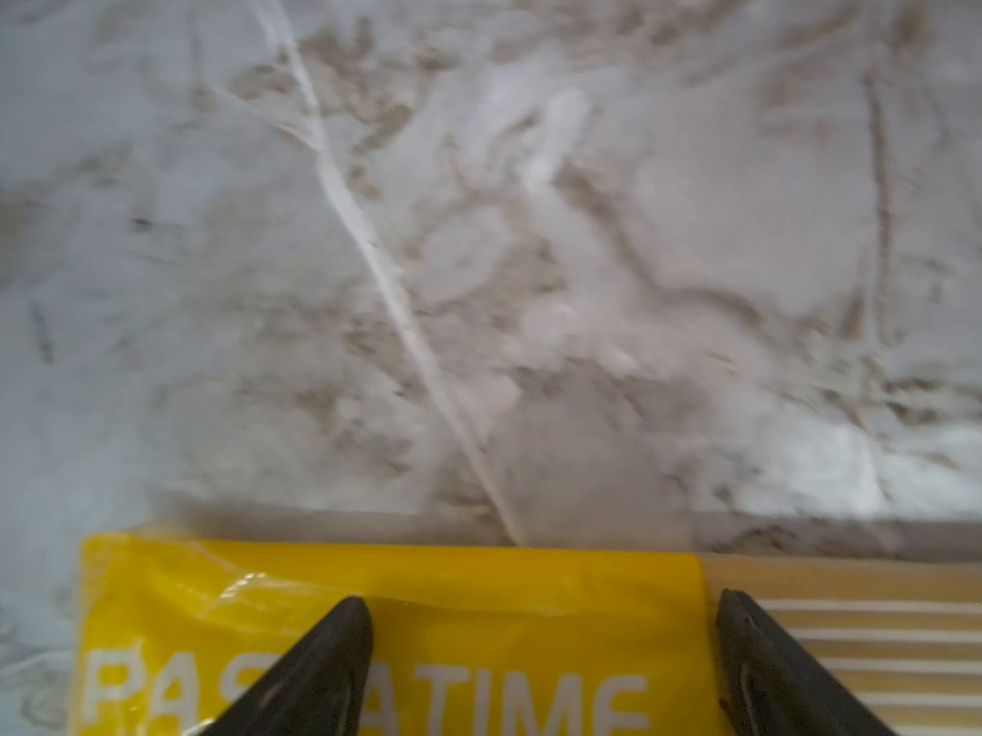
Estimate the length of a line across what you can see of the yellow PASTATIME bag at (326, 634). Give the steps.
True size: about 15.5 cm
Edge pixels: (81, 634), (708, 634)
Size in pixels = 708 - 81 = 627 px
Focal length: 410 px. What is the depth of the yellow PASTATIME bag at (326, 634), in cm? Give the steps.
Distance from the camera = focal length * true size / size in pixels = 410 * 15.5 / 627 = 10.1 cm
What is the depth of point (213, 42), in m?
0.121
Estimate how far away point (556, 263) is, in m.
0.118
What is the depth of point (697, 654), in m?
0.095
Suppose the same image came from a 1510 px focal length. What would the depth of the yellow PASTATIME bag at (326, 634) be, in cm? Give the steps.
Distance from the camera = focal length * true size / size in pixels = 1510 * 15.5 / 627 = 37.3 cm
